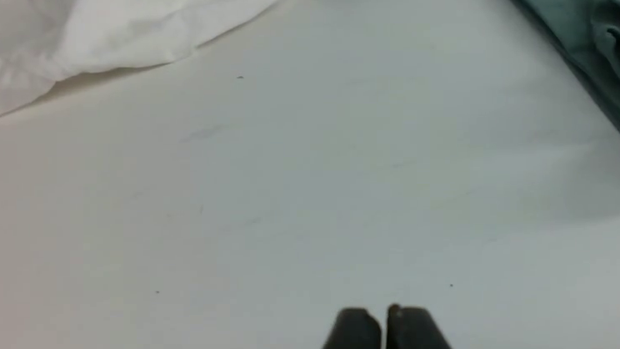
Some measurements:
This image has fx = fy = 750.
> How far is the surface at (x=111, y=231) from me, looking through this camera?
A) 340 mm
B) 235 mm
C) 112 mm
D) 162 mm
A
> How far is the surface at (x=282, y=348) from me, looking through this camera?
A) 275 mm
B) 64 mm
C) 133 mm
D) 31 mm
A
> How far is the surface at (x=515, y=21) from me, looking through this camera?
A) 1548 mm
B) 800 mm
C) 414 mm
D) 2993 mm
C
> How far is the surface at (x=574, y=73) from me, looking through this camera?
A) 367 mm
B) 219 mm
C) 131 mm
D) 615 mm
A
